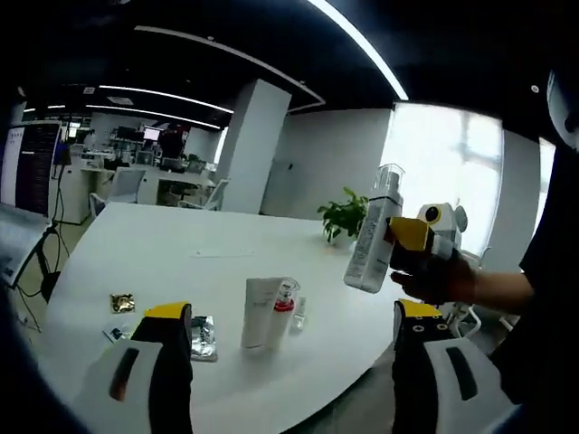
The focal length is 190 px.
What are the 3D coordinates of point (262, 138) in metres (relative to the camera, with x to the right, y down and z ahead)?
(-0.519, -1.337, 3.059)

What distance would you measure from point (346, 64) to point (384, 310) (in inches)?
115.87

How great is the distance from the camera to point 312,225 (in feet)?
5.142

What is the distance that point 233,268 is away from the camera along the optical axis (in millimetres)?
610

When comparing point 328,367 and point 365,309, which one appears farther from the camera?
point 365,309

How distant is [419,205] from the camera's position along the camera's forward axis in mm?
2085

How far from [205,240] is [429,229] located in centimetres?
78.4

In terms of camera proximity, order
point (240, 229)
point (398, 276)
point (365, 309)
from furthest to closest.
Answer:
point (240, 229) → point (365, 309) → point (398, 276)

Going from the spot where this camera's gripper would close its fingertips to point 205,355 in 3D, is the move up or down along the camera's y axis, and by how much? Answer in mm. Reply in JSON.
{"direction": "down", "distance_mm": 204}

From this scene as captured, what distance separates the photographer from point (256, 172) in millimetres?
3198

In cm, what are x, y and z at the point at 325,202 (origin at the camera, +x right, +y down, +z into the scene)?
(53.4, -23.3, 316.1)

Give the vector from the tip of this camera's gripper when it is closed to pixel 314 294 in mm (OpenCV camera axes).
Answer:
(72, 202, 462)

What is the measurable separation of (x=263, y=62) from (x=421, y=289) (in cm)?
316.4

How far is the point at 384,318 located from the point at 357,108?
3263mm

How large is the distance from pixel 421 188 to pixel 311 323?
2.381m

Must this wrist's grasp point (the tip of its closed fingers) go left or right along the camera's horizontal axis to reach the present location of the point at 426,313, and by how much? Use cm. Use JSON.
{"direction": "right", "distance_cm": 7.6}

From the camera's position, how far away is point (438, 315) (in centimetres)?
7.1

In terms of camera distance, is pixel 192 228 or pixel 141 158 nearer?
pixel 192 228

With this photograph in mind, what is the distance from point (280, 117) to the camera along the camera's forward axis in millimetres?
3101

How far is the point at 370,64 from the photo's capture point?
183.2 centimetres

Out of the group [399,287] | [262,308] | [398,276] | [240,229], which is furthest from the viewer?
[240,229]

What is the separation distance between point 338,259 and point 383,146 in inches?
88.09

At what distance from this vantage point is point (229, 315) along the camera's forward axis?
0.392m

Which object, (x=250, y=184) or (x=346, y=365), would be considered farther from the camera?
(x=250, y=184)

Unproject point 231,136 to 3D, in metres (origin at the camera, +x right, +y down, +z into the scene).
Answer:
(-1.079, -1.391, 3.007)

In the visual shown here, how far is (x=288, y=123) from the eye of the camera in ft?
13.410

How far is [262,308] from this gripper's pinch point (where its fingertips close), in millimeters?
180
